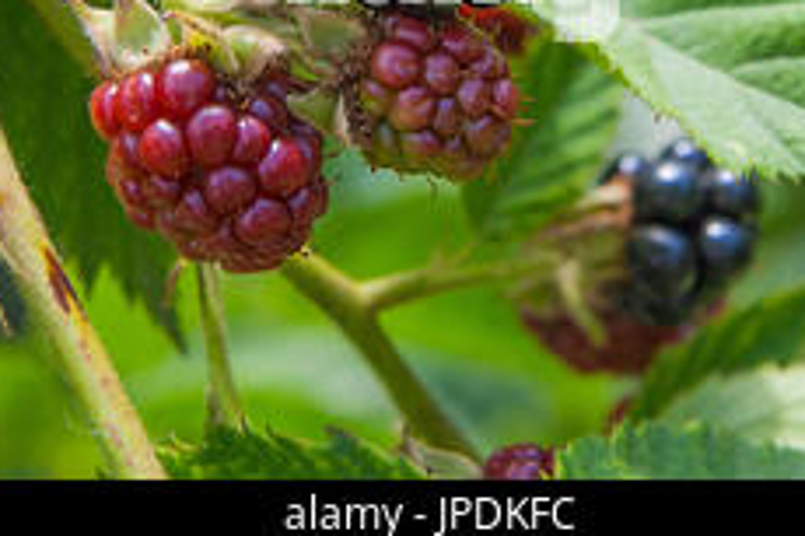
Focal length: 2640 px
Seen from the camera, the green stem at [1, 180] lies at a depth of 7.7 inches.
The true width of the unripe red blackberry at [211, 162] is 0.7 inches.
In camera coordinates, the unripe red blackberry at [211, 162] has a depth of 7.3 inches.
